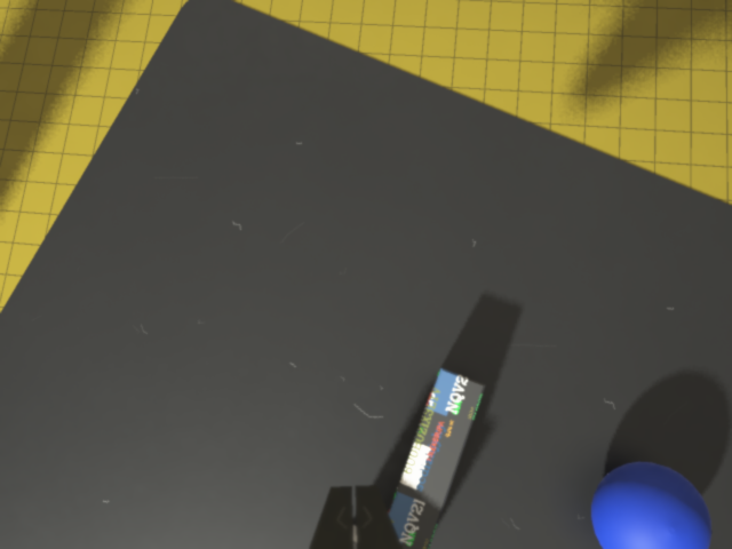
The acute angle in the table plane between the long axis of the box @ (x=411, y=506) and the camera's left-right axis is 69 deg.
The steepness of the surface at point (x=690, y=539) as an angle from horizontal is 21 deg.
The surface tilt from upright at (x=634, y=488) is 40 deg.
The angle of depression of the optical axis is 78 deg.
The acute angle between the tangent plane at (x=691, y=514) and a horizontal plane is 29 deg.
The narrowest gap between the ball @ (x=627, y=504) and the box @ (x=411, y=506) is 2 inches.
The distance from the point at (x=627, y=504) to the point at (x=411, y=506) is 3 inches.
